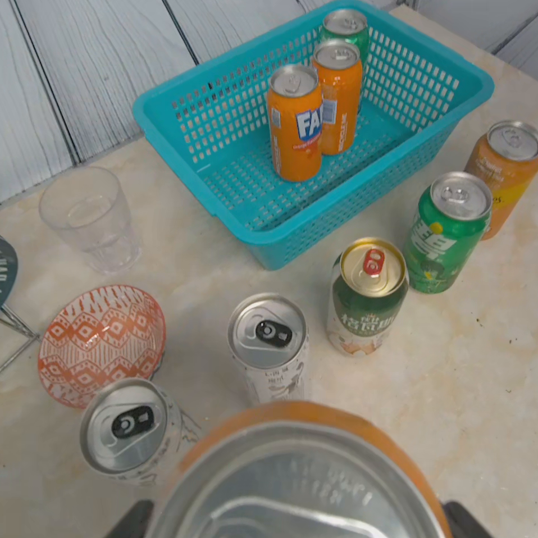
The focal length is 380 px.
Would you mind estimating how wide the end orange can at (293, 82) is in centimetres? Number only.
5.9

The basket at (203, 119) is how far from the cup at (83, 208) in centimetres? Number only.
18.1

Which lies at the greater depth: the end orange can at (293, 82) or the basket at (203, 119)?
basket

